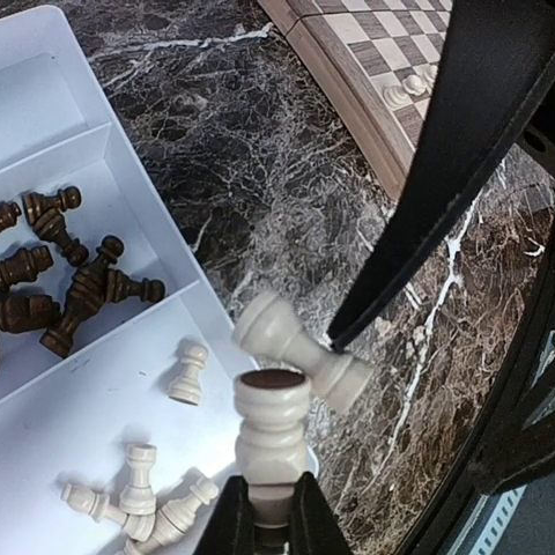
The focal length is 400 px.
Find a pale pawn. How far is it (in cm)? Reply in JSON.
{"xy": [269, 330], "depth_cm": 8.1}
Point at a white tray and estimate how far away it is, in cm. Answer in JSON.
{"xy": [8, 116], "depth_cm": 16.3}
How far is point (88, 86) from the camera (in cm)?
15.7
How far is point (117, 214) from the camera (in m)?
0.18
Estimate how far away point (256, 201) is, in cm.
21.8
